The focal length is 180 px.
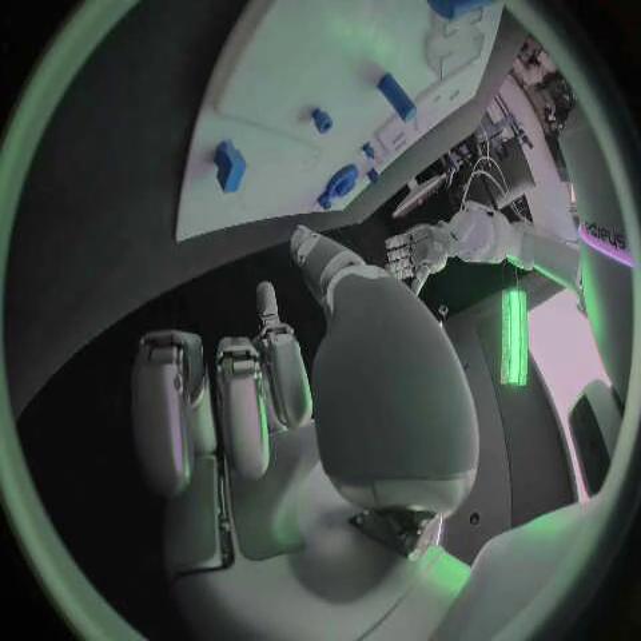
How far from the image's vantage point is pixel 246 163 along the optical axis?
5.06 inches

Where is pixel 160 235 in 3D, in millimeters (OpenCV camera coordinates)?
(-144, -63, 125)

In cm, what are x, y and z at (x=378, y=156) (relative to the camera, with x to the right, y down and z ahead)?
(11.7, -24.1, 26.9)

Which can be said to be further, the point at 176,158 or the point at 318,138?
the point at 318,138

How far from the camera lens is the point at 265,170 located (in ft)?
0.497

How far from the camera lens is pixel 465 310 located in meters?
2.269

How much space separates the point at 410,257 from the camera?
0.366m

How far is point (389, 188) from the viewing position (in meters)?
0.548

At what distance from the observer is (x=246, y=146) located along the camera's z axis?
0.367 ft

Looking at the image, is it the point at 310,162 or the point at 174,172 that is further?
the point at 310,162

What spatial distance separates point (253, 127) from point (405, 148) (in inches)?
13.42

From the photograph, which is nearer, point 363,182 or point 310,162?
point 310,162

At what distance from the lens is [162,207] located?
0.344ft

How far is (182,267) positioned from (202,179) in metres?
0.119

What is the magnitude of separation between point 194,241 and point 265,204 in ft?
0.305

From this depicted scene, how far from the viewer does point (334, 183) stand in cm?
25.0

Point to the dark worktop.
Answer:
[86, 430]

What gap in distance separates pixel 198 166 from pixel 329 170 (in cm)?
18.6
